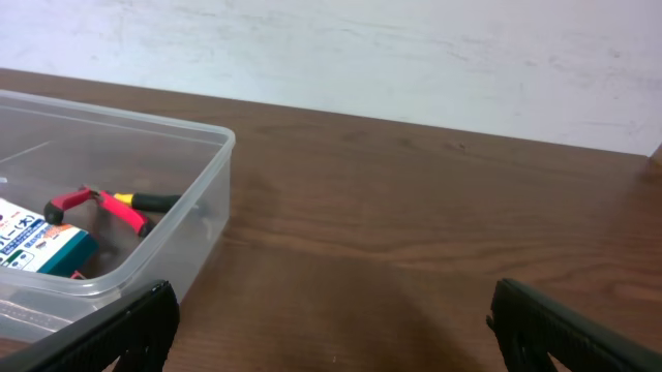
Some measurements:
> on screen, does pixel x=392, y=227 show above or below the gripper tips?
above
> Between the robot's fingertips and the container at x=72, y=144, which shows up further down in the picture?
the robot's fingertips
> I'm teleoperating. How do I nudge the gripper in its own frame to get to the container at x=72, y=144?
left by 269 millimeters, down by 35 millimeters and forward by 261 millimeters
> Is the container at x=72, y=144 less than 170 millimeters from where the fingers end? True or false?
false
